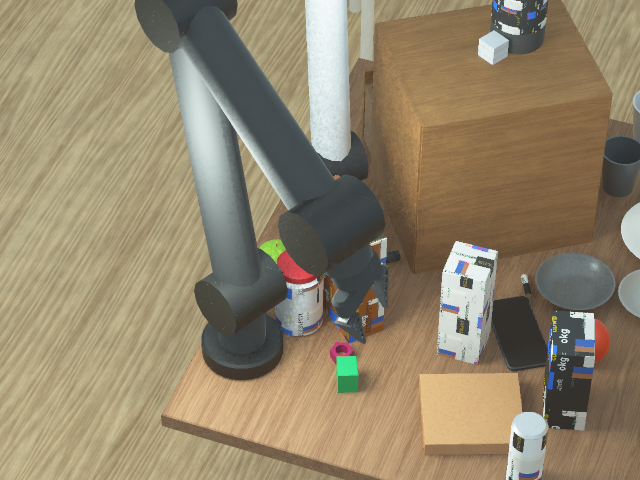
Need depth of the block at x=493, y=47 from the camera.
About 332 cm.
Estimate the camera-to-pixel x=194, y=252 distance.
About 454 cm.
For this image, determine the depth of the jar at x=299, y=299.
About 330 cm.
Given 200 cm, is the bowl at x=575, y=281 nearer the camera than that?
Nope.
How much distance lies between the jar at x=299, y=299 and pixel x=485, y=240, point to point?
About 35 cm.
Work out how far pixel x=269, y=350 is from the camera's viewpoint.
About 329 cm.
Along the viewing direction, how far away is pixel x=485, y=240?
About 345 cm.
